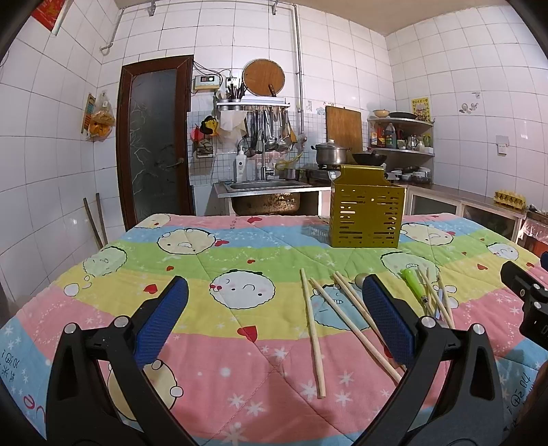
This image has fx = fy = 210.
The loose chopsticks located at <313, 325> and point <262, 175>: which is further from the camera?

Point <262, 175>.

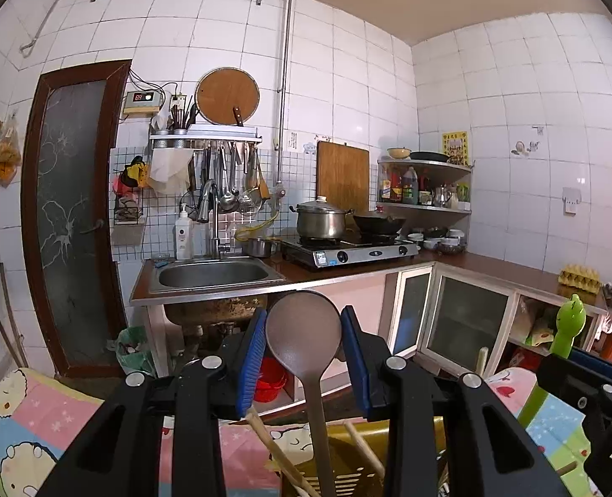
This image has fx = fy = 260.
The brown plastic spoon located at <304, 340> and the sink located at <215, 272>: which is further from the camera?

The sink.

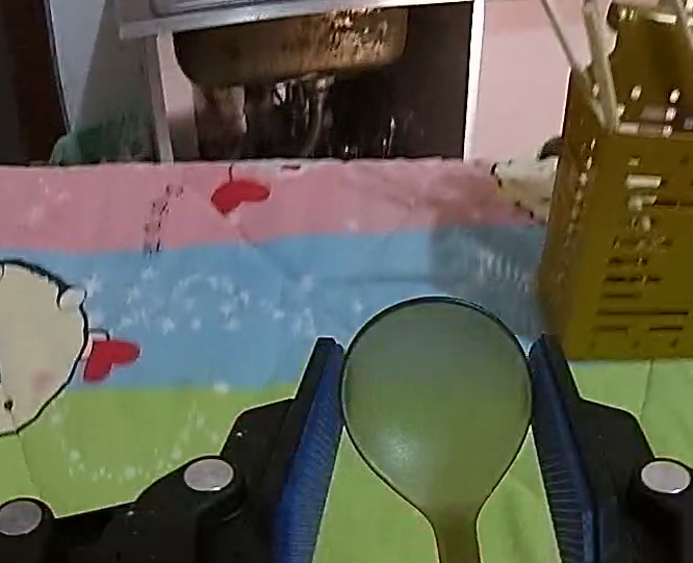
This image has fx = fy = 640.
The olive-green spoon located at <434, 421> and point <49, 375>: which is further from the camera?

Point <49, 375>.

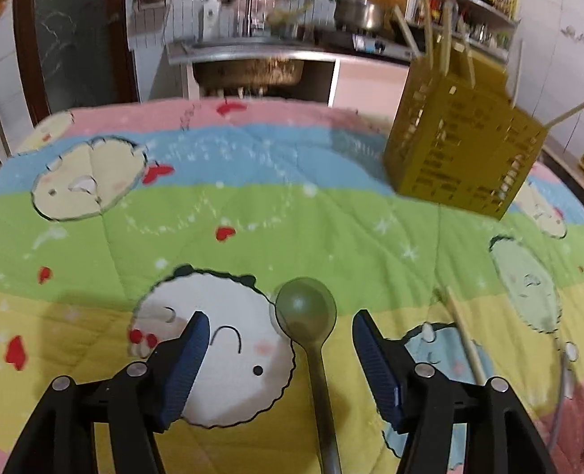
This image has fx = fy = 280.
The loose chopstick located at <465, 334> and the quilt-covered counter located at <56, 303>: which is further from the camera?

The loose chopstick.

